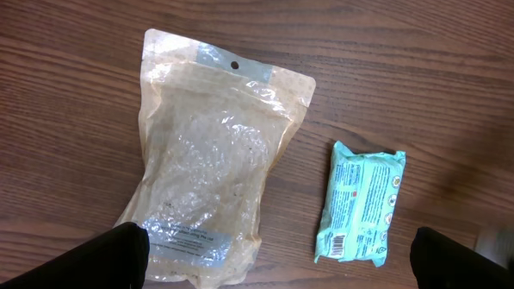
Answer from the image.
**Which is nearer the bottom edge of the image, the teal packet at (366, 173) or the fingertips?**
The fingertips.

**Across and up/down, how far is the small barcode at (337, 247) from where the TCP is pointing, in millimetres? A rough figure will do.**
Right: 64 mm and down: 153 mm.

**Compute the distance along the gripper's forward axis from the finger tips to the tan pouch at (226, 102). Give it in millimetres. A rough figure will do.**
169 mm.

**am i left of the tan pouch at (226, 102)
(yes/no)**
No.

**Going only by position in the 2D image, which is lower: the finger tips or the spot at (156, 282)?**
The spot at (156, 282).

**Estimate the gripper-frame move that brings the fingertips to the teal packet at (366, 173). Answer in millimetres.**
Right: 89 mm, down: 78 mm and forward: 162 mm.

